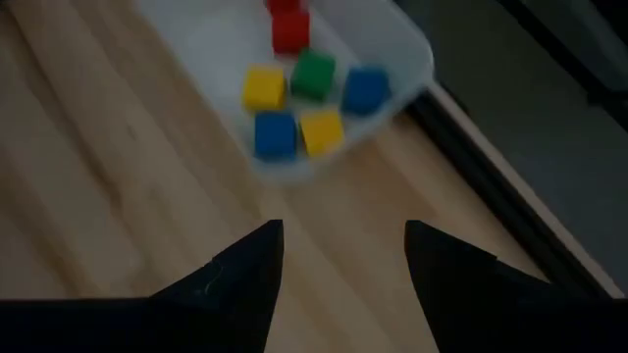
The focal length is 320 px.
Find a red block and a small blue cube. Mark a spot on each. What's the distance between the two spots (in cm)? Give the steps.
Red block: at (290, 23), depth ≈ 25.3 cm
Small blue cube: at (276, 126), depth ≈ 23.5 cm
Gap in the image plane ≈ 8.7 cm
Depth gap = 25.3 - 23.5 = 1.8 cm
Distance = √(gap in the image plane² + depth gap²) = √(8.7² + 1.8²) = 8.9 cm
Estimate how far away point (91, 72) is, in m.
0.289
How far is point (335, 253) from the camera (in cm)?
25.5
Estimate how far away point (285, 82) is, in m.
0.257
